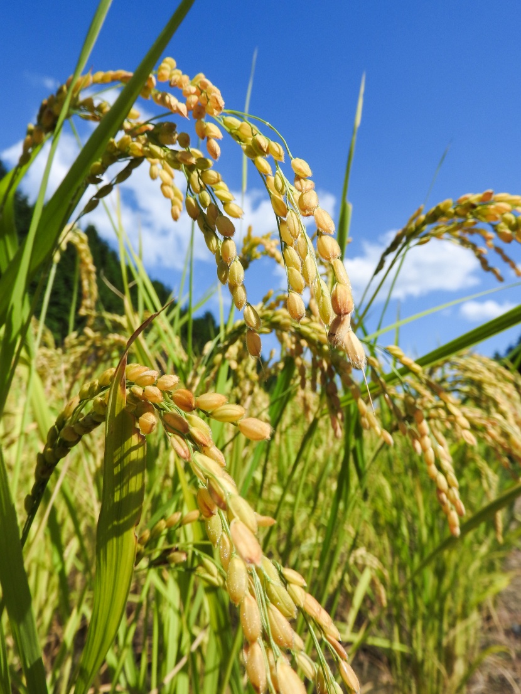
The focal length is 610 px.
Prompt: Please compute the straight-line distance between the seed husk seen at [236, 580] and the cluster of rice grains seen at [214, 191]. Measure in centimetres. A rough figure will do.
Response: Around 8 cm.

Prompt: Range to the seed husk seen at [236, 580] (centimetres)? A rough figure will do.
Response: 9 cm, roughly.

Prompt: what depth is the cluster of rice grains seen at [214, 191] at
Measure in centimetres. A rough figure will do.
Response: I'd estimate 13 cm.

